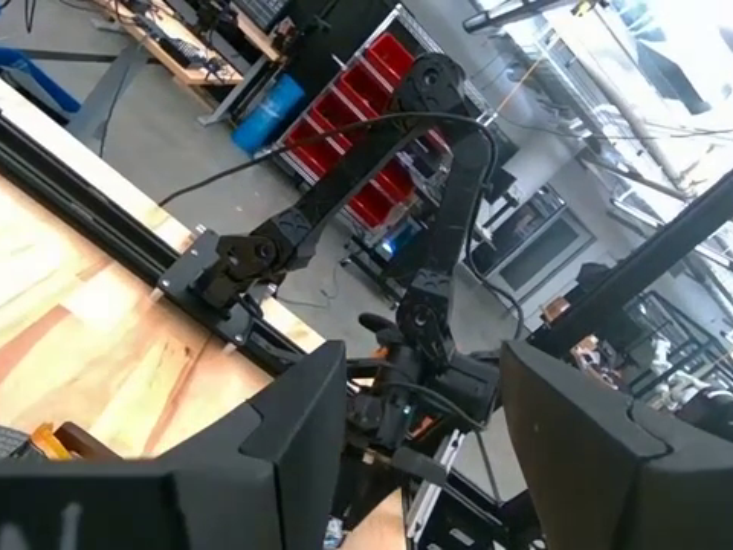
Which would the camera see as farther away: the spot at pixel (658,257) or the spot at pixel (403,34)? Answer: spot at pixel (403,34)
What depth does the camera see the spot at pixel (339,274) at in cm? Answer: 380
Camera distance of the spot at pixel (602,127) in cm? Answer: 442
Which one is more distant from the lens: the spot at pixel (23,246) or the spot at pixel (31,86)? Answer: spot at pixel (31,86)
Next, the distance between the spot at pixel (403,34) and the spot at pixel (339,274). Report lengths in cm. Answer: 203
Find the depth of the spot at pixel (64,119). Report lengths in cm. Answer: 205
